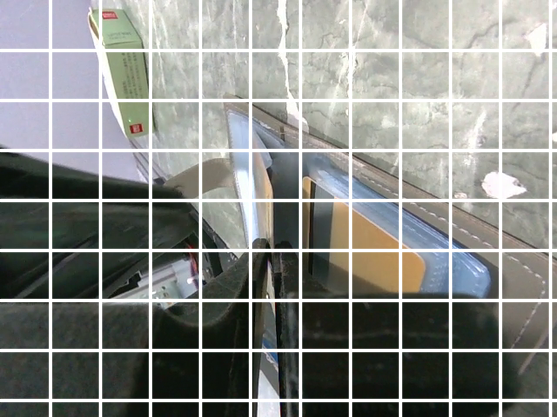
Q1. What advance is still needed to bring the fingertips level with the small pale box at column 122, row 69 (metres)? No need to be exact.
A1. 0.21

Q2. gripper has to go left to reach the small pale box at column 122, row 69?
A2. Yep

